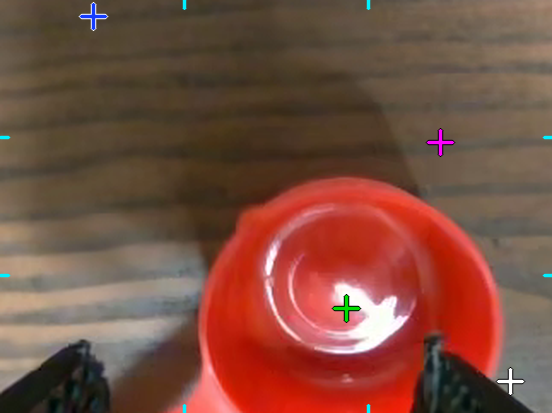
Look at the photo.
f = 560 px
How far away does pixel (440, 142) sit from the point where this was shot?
14.9 centimeters
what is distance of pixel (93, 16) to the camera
14.1 centimeters
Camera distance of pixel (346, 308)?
14.8 centimeters
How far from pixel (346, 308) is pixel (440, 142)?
5.1 centimeters
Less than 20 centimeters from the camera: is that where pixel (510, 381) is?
yep
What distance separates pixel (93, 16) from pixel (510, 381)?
15.2 centimeters
